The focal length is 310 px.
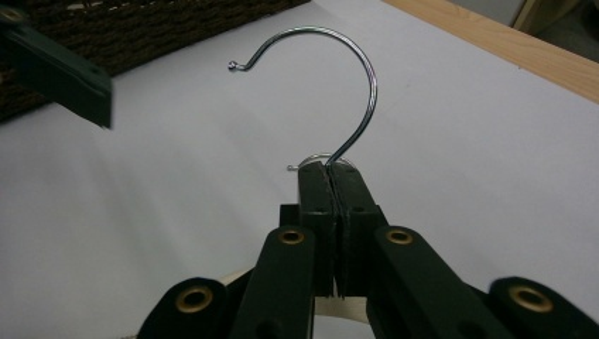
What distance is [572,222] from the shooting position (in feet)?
0.613

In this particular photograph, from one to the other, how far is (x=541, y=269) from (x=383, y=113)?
0.146 m

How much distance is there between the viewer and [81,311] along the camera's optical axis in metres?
0.170

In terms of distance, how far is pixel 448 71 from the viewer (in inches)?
11.03

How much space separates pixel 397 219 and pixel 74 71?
7.12 inches

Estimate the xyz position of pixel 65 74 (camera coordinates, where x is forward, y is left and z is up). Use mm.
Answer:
(114, 87, 36)

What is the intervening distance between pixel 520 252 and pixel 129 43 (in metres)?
0.346

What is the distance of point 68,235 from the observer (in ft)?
0.651

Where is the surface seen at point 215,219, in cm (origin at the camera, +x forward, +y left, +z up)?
(20.1, 5.5, -3.3)

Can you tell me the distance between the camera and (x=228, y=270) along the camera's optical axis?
18.0 cm

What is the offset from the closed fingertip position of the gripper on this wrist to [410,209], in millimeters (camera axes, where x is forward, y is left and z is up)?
(86, -63, -20)

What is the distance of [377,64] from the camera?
0.292 meters

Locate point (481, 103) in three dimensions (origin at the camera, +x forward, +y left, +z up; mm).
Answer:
(253, -151, 54)

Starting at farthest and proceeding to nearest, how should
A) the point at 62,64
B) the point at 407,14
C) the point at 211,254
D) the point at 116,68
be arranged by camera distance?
1. the point at 407,14
2. the point at 116,68
3. the point at 211,254
4. the point at 62,64

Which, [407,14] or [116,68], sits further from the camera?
[407,14]

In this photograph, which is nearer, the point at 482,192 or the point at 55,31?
the point at 482,192

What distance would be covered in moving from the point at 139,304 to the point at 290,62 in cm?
23.6

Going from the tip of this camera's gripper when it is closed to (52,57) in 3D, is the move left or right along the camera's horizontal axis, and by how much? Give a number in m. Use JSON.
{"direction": "left", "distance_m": 0.100}

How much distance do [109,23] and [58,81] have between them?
0.609 feet

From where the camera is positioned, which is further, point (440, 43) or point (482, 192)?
point (440, 43)

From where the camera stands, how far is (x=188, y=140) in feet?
0.801

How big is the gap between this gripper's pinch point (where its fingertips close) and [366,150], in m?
0.126

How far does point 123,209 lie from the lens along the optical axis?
0.685 feet

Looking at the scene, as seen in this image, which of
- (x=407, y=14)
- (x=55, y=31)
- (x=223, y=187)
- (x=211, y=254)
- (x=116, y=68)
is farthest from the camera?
(x=407, y=14)

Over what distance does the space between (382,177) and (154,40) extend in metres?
0.249

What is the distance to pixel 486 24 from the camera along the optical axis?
35.8cm

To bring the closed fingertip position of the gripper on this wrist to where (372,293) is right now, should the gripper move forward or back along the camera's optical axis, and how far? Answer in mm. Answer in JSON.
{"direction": "back", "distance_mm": 40}
